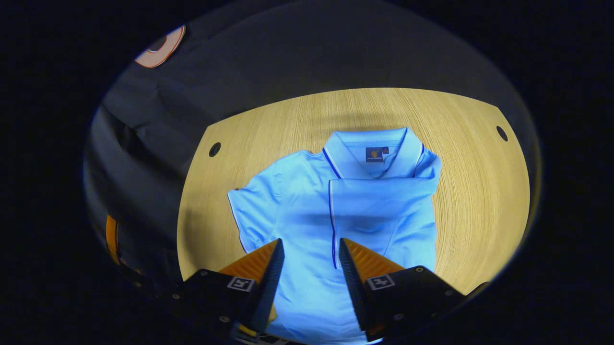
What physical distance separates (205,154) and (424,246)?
24.55 inches

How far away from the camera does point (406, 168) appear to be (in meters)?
0.208

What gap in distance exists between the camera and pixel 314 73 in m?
0.275

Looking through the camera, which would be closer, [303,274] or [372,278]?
[372,278]

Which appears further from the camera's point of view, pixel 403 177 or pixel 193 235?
pixel 193 235

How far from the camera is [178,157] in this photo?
456mm

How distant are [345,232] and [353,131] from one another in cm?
21.1

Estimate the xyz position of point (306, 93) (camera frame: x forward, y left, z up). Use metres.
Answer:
(0.359, 0.004, 0.255)

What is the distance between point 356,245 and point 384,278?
60 mm

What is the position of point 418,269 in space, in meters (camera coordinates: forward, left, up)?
(0.062, -0.072, -0.068)

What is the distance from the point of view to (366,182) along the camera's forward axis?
0.216 m

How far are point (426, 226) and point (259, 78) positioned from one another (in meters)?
0.467

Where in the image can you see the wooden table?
(479, 191)

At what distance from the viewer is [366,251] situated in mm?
110

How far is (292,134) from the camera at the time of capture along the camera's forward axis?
1.078ft

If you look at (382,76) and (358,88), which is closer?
(382,76)

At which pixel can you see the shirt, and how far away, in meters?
(307,201), 0.251 meters

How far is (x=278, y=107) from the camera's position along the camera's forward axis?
0.390m

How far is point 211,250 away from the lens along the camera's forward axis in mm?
289
